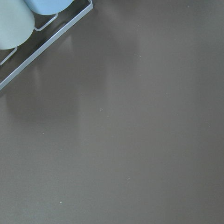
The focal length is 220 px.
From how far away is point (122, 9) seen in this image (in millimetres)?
374

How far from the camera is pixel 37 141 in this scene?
0.37 meters

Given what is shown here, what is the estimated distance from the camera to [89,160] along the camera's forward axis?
0.36 metres

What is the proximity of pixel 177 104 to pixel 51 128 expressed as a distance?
21.6 cm

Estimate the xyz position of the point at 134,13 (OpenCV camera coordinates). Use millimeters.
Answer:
(40, -169, 372)

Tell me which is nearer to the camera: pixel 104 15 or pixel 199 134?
pixel 199 134

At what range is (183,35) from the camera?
363 mm

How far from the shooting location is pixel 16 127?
378 mm

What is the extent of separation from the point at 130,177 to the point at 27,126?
0.635 feet

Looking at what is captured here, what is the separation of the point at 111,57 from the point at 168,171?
21.3 centimetres

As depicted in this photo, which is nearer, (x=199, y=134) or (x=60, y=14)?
(x=199, y=134)

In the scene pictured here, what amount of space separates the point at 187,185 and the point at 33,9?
1.142 ft

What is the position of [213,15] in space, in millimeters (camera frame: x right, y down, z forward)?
(173, -165, 361)

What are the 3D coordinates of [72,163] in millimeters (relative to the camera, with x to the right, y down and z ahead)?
(-66, 87, 367)

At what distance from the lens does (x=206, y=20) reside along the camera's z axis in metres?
0.36

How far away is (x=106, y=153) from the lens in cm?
36.3

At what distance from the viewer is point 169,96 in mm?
360

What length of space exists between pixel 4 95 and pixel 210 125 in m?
0.35

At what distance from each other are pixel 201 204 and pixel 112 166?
160mm

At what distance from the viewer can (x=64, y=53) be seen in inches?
14.87
